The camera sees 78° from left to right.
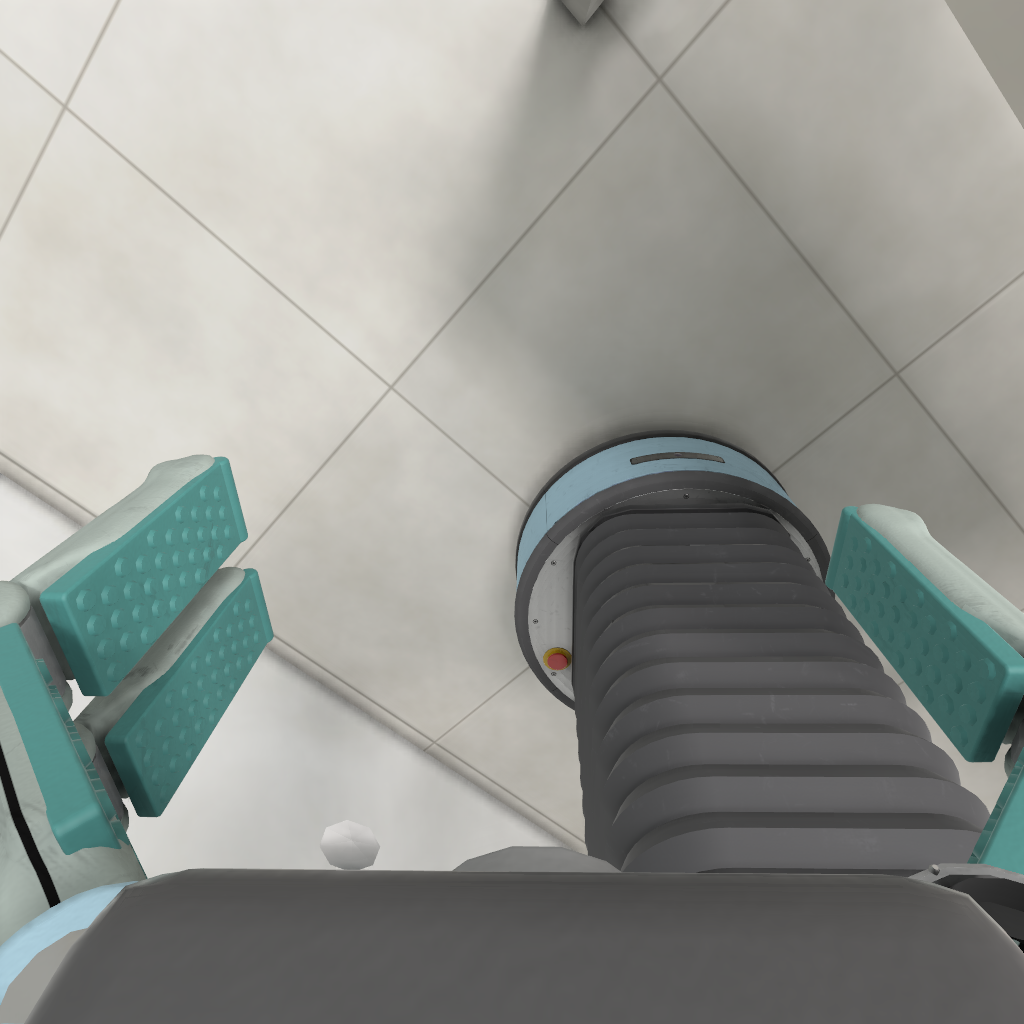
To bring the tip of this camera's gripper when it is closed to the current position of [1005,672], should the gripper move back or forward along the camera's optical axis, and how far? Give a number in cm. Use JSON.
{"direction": "back", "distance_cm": 4.9}

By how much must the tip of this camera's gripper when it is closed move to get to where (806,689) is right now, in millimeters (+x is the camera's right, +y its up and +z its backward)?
(268, -157, -454)

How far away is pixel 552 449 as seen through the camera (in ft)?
3.72

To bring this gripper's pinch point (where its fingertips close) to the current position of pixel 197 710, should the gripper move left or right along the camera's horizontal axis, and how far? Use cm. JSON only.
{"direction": "left", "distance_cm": 6.1}

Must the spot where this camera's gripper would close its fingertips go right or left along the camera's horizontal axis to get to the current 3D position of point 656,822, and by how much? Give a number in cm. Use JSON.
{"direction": "right", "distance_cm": 10.7}

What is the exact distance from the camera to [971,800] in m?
0.49

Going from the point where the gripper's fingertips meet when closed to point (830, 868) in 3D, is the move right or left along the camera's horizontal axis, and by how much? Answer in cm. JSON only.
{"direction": "right", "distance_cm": 21.5}

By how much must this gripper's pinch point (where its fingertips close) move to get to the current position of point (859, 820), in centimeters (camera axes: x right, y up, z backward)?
(24.9, -21.8, -33.1)

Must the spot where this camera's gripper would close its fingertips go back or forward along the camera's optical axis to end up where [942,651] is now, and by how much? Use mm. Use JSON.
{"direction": "back", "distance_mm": 37}

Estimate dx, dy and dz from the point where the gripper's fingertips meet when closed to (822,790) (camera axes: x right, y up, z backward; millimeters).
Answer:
(233, -206, -353)

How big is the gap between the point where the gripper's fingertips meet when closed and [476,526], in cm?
108.0

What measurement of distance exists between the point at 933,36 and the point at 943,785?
949 millimetres

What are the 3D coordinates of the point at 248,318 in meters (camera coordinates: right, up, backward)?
(-0.434, 0.319, -1.043)

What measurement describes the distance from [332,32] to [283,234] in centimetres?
27.6

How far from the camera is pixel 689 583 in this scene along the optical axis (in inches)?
29.24

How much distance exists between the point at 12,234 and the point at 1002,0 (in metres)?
1.25

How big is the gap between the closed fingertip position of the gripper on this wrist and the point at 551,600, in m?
0.87

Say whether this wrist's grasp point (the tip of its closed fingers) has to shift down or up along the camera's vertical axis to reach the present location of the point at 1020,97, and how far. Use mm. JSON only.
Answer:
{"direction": "up", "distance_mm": 181}

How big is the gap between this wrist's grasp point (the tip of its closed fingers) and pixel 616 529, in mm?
759

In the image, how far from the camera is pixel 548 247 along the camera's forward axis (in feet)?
3.22
